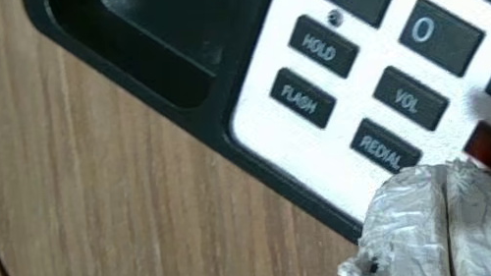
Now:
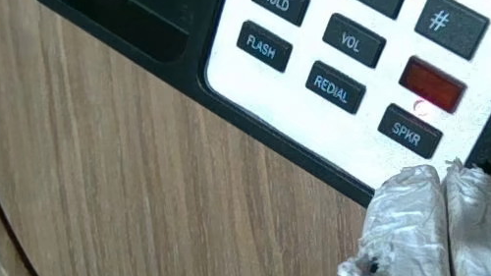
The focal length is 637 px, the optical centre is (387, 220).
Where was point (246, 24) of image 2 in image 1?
[282, 72]
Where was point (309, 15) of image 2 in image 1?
[358, 66]
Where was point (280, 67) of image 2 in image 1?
[320, 123]
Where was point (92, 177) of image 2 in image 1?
[96, 217]
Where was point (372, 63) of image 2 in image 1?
[432, 126]
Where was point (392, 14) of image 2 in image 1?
[458, 71]
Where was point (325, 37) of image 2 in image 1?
[376, 93]
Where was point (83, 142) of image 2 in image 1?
[86, 180]
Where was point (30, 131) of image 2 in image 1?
[27, 164]
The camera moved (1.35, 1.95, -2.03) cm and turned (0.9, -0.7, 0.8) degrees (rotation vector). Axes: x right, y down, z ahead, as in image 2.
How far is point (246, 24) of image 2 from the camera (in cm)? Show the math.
Same point in image 1: (282, 72)
Lens distortion: small
Corrected for the turn = (282, 72) rotated by (-0.9, 0.7, -0.8) degrees = (288, 84)
Parallax in y = 84 - 24 = 60 px
Pixels from centre = 84 - 220 = -136 px
Depth = (focal length * move down - pixels from centre * move ahead) / parallax = (637 * 1.95 - (-136) * (-2.03)) / 60 = (1242.15 - 276.08) / 60 = 966.07 / 60 = 16.1 cm
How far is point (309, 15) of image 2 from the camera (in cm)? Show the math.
Same point in image 1: (358, 66)
Lens distortion: small
Corrected for the turn = (358, 66) rotated by (-0.9, 0.7, -0.8) degrees = (364, 77)
Parallax in y = 77 - 15 = 62 px
Pixels from centre = 77 - 220 = -143 px
Depth = (focal length * move down - pixels from centre * move ahead) / parallax = (637 * 1.95 - (-143) * (-2.03)) / 62 = (1242.15 - 290.29) / 62 = 951.86 / 62 = 15.4 cm
